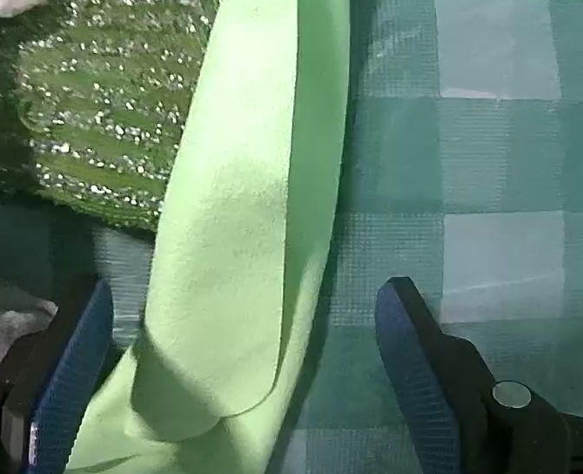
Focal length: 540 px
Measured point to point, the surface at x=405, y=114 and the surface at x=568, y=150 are 49 millimetres apart.
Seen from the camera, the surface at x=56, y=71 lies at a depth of 120 millimetres.
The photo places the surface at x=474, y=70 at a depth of 134 millimetres.
